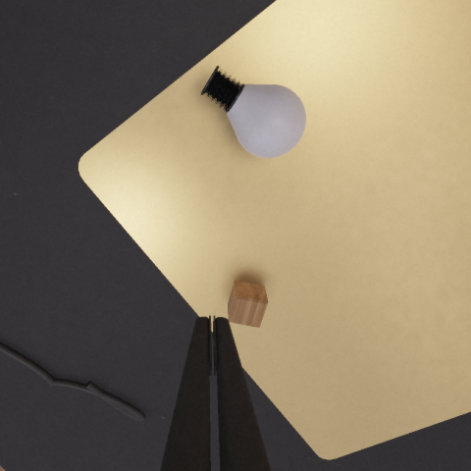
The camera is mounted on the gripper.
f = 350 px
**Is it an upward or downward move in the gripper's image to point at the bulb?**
Up

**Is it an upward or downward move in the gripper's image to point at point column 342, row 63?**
Up

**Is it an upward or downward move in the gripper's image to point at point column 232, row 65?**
Up

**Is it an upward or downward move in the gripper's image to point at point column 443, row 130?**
Up

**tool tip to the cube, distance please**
Approx. 3.8 inches

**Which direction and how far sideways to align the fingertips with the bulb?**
Right by 0.9 inches

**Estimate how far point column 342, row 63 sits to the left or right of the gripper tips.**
Right by 2.8 inches

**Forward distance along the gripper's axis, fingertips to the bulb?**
Approx. 2.7 inches

